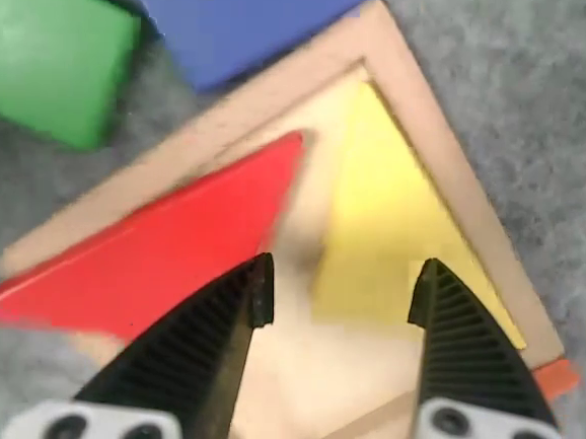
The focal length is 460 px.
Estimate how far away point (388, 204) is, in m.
0.134
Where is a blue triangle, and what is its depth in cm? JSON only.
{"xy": [228, 10], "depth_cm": 12.0}
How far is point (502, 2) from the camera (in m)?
0.133
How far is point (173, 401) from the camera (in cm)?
7.9
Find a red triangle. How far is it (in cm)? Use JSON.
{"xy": [116, 282], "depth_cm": 13.5}
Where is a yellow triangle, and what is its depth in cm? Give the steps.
Position in the image: (390, 223)
Edge pixels: (313, 292), (448, 212)
Span in pixels = √((448 − 313)² + (292 − 212)²) = 157 px
Actual span ≈ 4.8 cm
Distance = focal length × actual span / span in pixels = 460 × 4.8 / 157 = 14.1 cm
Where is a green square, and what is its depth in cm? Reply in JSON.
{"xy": [53, 46], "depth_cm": 11.7}
